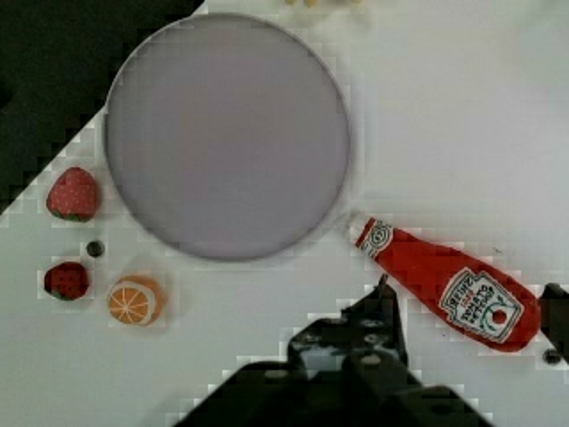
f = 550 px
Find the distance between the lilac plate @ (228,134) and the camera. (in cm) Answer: I'd say 54.6 centimetres.
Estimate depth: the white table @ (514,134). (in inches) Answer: 22.4 inches from the camera.
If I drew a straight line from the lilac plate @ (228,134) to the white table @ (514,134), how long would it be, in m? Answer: Around 0.291 metres, point to point.
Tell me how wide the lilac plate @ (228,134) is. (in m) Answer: About 0.245 metres, judging by the image.
